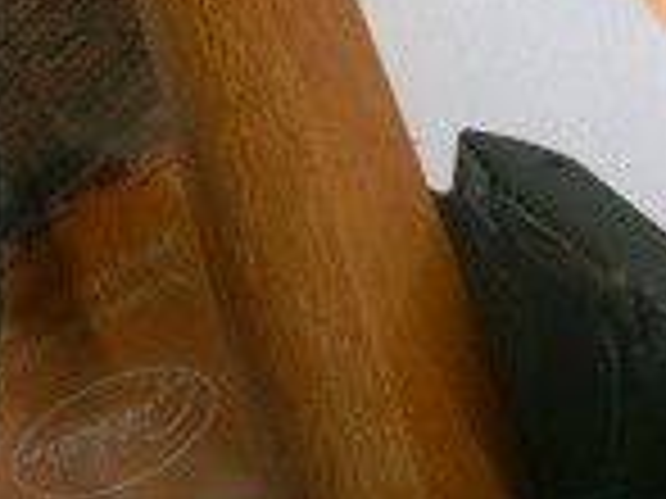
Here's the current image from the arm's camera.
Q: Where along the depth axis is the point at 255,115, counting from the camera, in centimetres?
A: Maybe 7.6 centimetres.
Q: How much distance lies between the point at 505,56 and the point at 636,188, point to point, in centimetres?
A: Approximately 5.9 centimetres.
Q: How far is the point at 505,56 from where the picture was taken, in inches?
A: 13.3 inches or so.
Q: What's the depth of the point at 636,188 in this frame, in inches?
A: Somewhere near 13.4 inches.
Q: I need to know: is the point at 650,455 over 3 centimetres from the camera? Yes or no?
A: yes
